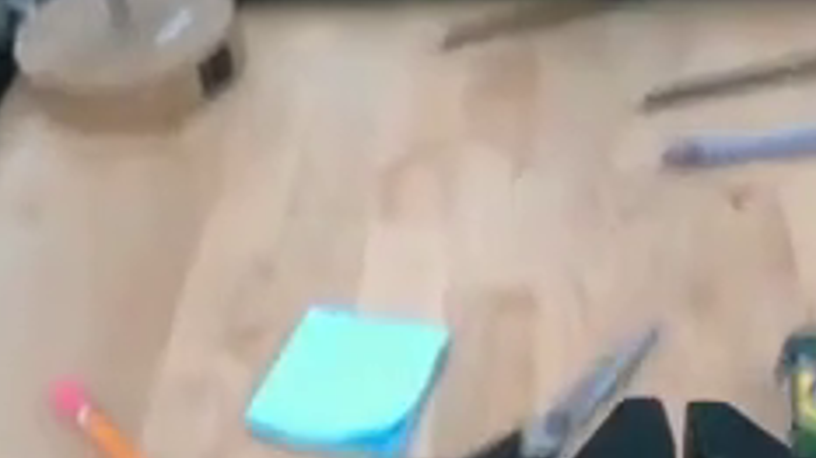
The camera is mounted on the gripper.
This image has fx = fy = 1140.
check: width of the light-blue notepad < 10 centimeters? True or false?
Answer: True.
